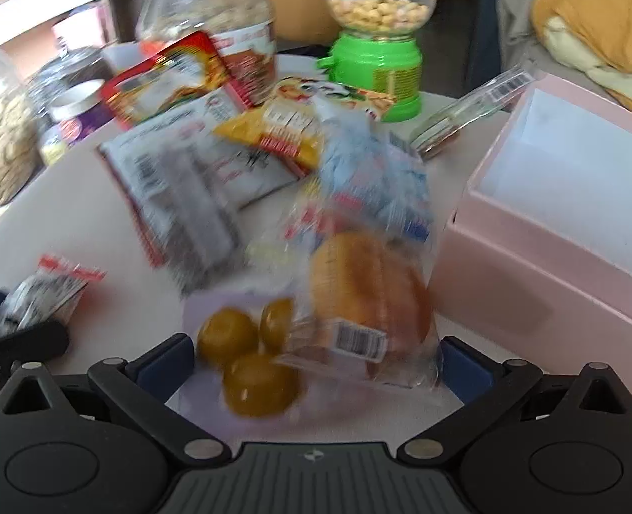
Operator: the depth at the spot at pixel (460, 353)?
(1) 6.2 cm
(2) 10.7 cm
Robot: 2
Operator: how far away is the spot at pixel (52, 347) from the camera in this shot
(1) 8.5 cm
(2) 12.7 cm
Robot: 2
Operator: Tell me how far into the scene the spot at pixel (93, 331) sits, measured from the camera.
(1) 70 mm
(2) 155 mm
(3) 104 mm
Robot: 2
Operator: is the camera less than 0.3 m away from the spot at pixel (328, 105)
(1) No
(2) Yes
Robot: 2
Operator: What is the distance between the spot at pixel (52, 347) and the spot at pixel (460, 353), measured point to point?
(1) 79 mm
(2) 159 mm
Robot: 2
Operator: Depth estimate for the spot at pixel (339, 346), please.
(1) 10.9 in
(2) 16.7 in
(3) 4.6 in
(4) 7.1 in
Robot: 3
